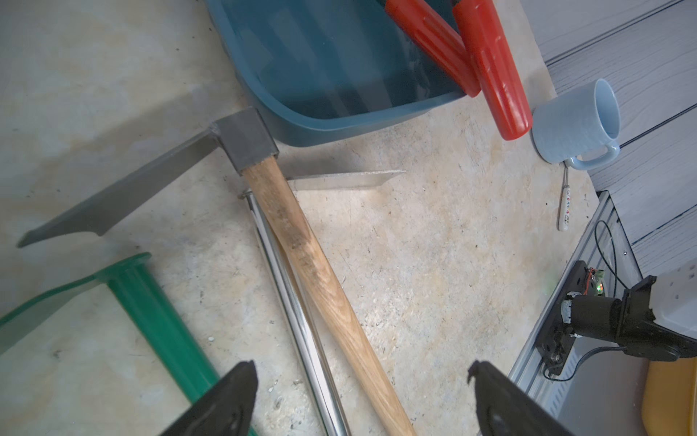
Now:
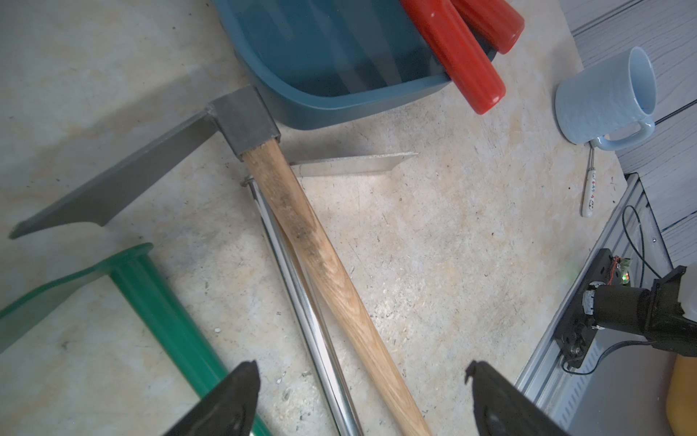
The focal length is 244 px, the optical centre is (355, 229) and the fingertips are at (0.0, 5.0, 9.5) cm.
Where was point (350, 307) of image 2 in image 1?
[342, 315]
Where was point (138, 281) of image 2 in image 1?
[135, 290]
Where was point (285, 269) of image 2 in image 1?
[279, 278]
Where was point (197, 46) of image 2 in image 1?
[199, 67]
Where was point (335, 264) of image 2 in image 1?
[328, 274]
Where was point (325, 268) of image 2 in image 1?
[318, 278]
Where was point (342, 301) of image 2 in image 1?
[334, 309]
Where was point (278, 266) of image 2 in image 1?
[273, 275]
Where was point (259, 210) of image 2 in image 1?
[255, 221]
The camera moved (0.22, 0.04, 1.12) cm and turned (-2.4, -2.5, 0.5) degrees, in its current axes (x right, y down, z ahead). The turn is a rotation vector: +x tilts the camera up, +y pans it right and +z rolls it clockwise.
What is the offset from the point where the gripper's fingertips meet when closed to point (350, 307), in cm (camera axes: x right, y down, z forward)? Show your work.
Same point in image 1: (342, 315)
Lens distortion: small
With the camera's turn undone = (342, 315) rotated by (2.4, 2.5, -0.5) degrees = (353, 304)
Shift in x = 353 - 350 = 3 px, too small to triangulate
Estimated depth ≈ 18.7 cm
Right of the camera ≈ -0.4 cm
Down from the camera ≈ 5.6 cm
From the fingertips = (right, down, depth) - fingertips = (-0.4, 5.6, 18.7) - (0.0, 5.0, 9.5) = (-0.4, 0.6, 9.2) cm
If I closed now, would that point be between the fingertips? no
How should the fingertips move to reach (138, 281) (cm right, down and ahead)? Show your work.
Same point in image 1: (135, 290)
Lens distortion: small
With the camera's turn undone = (135, 290) rotated by (2.4, 2.5, -0.5) degrees = (156, 279)
Shift in x = 156 - 138 = 18 px
Pixels from centre = 156 - 355 = -199 px
Depth = (focal length * move right - pixels from centre * move ahead) / shift = (244 * 0.22 - (-199) * 1.12) / 18 = (53.68 - (-222.88)) / 18 = 276.56 / 18 = 15.4 cm
Right of the camera ≈ -13.8 cm
Down from the camera ≈ 3.1 cm
From the fingertips = (right, down, depth) - fingertips = (-13.8, 3.1, 15.4) - (0.0, 5.0, 9.5) = (-13.8, -1.9, 5.9) cm
If I closed now, would that point be between the fingertips? no
